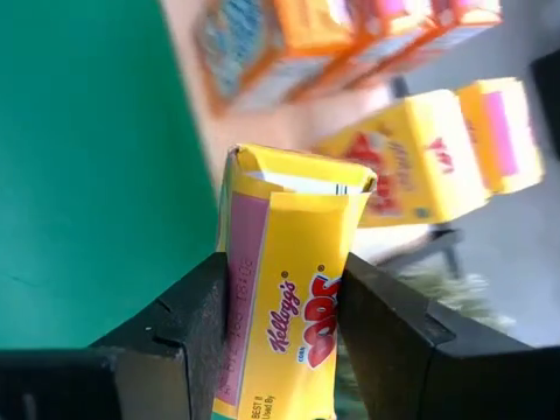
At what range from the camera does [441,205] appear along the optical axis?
0.754 feet

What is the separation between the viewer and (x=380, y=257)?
0.359 m

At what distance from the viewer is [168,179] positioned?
0.427m

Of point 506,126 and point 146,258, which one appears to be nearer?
point 506,126

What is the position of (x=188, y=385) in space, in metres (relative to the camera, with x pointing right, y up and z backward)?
(-0.015, -0.029, -0.063)

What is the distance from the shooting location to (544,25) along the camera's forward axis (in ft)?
7.554

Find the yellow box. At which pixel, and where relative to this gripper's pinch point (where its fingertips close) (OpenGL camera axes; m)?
(289, 280), offset (0.000, 0.000, 0.013)

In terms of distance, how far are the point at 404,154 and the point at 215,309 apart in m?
0.188

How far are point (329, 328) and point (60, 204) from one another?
0.364 meters

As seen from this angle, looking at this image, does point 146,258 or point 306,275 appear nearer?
point 306,275

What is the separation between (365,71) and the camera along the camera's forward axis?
0.300 m

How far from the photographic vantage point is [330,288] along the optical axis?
0.323 feet

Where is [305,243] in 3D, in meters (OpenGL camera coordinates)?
(0.006, -0.008, -0.097)

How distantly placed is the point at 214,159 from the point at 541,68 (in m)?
2.529

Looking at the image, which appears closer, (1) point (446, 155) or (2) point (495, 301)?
(1) point (446, 155)

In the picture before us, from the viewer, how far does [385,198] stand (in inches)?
10.21

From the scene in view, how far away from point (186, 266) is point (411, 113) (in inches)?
11.62

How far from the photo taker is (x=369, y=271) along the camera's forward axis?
0.092 meters
